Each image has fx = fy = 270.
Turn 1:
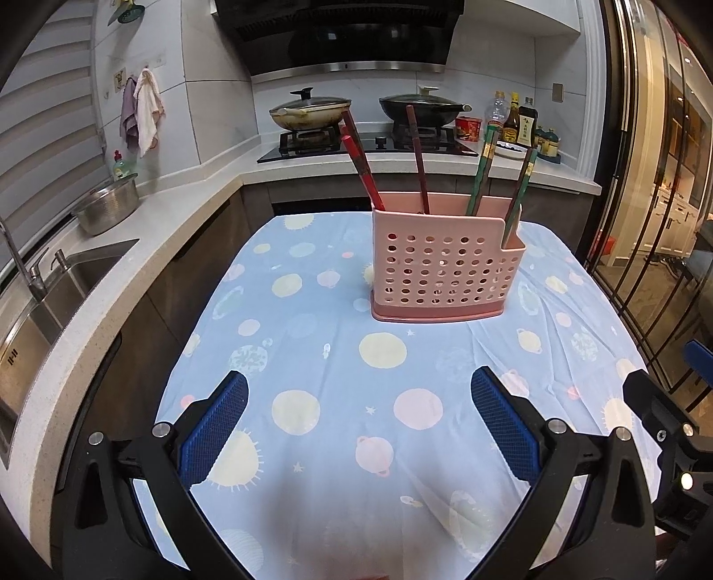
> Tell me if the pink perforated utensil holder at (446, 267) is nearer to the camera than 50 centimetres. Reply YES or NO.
YES.
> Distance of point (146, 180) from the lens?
72.6 centimetres.
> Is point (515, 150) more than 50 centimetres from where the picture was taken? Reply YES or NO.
YES.
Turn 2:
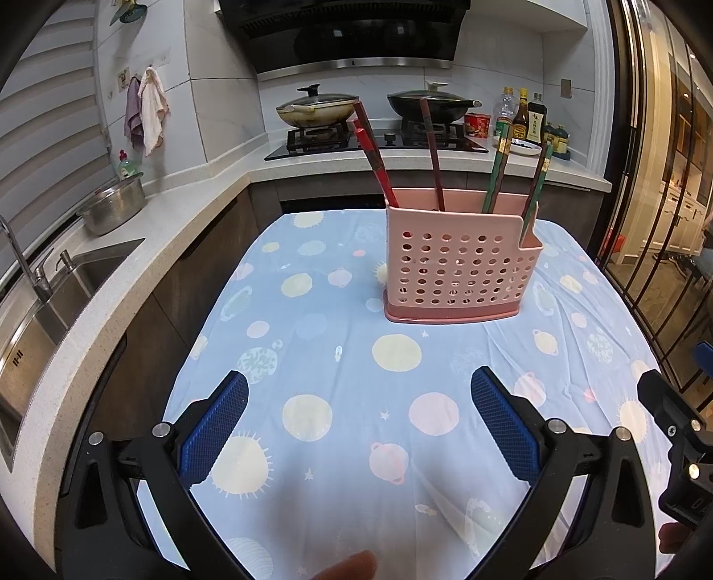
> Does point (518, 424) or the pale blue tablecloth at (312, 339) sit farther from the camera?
The pale blue tablecloth at (312, 339).
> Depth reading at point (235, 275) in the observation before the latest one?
42.5 centimetres.
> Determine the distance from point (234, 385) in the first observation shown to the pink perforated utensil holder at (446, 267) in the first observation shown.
24.6 centimetres.
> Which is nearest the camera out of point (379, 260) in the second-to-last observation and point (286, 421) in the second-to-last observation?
Point (286, 421) in the second-to-last observation.
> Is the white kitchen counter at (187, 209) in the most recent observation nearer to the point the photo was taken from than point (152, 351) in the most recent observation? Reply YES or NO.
NO.
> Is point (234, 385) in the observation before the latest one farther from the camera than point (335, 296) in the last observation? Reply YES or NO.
NO.
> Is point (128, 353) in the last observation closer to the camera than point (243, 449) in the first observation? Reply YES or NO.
NO.
